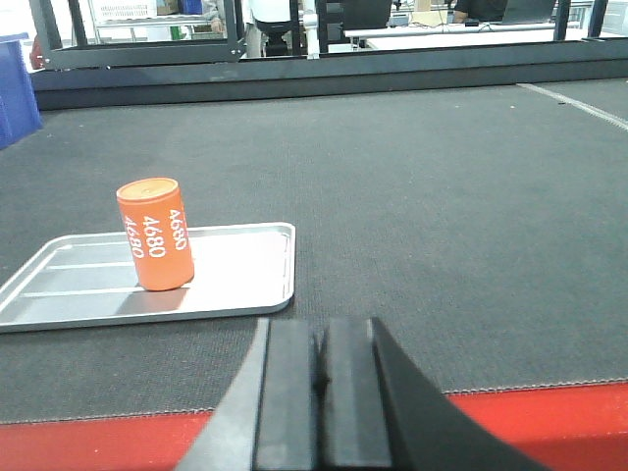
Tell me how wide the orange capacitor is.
~44 mm.

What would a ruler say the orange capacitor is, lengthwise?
~92 mm.

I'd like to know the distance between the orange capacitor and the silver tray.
~82 mm.

